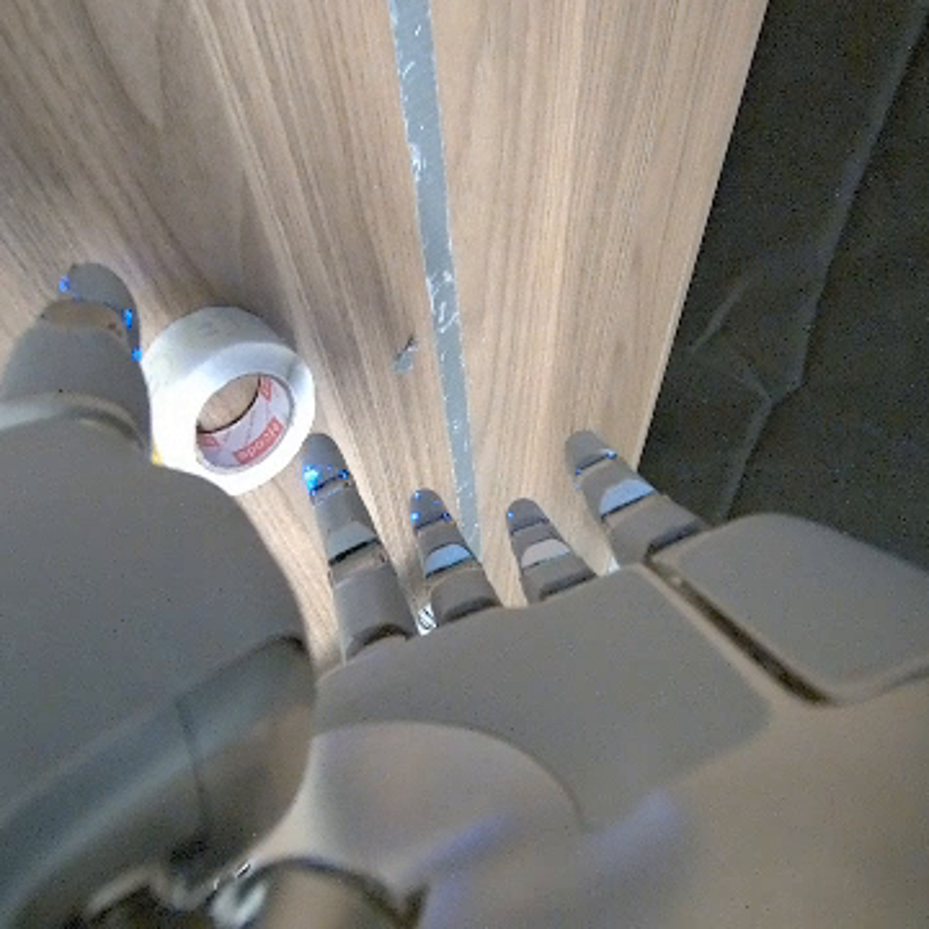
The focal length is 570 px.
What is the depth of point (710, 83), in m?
0.356
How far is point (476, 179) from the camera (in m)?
0.276
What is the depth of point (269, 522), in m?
0.315
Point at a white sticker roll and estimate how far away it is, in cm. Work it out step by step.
Position in the image: (218, 347)
Opposite edges: (157, 338), (285, 465)
Apparent span = √((285 - 157)² + (465 - 338)²) = 180 px
Physical span ≈ 6.9 cm
Distance from the camera = focal length · physical span / apparent span = 570 · 6.9 / 180 = 21.9 cm
